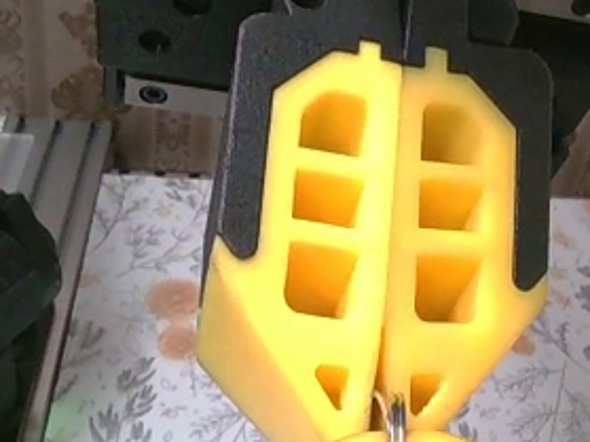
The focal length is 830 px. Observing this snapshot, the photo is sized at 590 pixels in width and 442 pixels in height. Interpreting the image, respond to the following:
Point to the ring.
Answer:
(392, 419)

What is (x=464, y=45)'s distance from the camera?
13.1cm

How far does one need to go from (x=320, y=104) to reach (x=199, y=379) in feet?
1.441

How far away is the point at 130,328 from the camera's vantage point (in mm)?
573

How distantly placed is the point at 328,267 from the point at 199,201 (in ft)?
1.873

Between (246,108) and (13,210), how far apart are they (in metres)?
0.330

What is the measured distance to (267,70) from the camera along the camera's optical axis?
0.125m

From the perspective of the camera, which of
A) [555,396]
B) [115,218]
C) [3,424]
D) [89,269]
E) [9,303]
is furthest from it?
[115,218]

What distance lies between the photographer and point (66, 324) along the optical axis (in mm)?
571

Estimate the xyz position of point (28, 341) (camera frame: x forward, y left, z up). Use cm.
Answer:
(53.0, 16.1, -7.2)

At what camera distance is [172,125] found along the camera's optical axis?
762 millimetres

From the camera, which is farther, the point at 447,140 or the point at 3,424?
the point at 3,424

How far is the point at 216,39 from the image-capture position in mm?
152

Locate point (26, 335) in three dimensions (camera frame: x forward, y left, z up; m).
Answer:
(0.531, 0.163, -0.069)

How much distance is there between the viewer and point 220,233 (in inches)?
4.61

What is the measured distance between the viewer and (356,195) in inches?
4.85
